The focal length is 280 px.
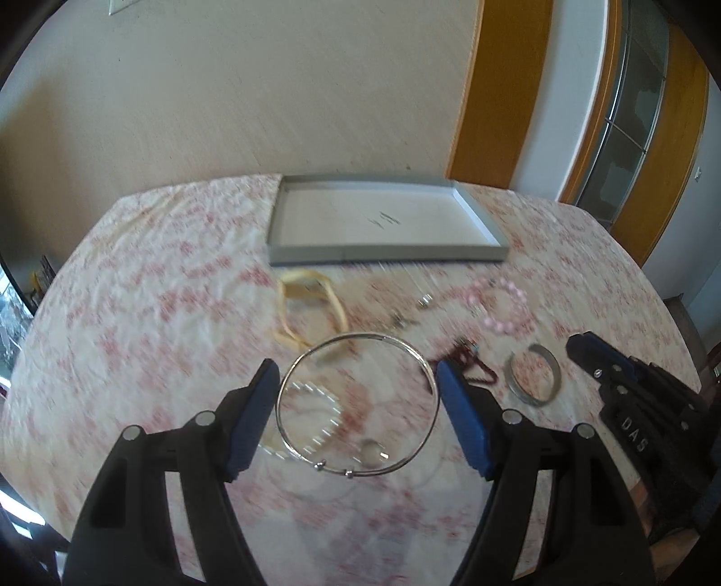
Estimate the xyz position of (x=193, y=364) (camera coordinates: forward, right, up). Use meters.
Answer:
(0.201, -0.142, -0.060)

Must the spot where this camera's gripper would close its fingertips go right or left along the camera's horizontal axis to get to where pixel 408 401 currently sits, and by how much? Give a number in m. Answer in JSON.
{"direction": "right", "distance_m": 0.038}

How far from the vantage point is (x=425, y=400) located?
202 millimetres

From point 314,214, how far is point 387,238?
0.109 metres

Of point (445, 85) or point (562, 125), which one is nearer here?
point (445, 85)

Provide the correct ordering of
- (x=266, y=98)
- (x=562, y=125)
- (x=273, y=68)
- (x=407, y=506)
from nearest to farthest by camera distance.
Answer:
(x=407, y=506)
(x=273, y=68)
(x=266, y=98)
(x=562, y=125)

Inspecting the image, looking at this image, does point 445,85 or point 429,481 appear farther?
point 445,85

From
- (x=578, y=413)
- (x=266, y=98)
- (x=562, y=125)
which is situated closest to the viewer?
(x=578, y=413)

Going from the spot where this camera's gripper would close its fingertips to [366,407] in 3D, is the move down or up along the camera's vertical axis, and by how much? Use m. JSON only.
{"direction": "down", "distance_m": 0.050}

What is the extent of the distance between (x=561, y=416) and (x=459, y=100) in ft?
1.721

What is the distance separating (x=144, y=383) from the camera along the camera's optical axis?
0.179 meters

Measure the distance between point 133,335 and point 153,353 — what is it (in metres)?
0.041

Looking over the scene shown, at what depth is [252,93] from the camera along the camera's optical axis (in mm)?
356

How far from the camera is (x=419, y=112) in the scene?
0.421 m

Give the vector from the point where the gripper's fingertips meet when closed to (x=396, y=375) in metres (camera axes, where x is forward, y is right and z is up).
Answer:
(0.085, 0.030, -0.031)

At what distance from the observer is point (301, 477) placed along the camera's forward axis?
0.508 ft

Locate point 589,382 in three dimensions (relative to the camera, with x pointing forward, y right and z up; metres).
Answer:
(0.212, 0.251, -0.097)

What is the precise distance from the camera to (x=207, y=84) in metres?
0.320

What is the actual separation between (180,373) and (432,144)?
543 millimetres

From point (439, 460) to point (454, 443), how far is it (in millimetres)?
18

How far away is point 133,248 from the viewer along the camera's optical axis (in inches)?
11.70

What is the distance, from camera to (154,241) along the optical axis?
0.310m

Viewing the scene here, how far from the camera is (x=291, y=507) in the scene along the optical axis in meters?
0.138

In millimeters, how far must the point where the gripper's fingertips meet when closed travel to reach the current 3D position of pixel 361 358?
95

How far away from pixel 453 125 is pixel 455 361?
0.454m

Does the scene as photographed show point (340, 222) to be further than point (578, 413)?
Yes

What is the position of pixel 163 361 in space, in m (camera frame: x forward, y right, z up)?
(0.197, -0.175, -0.060)
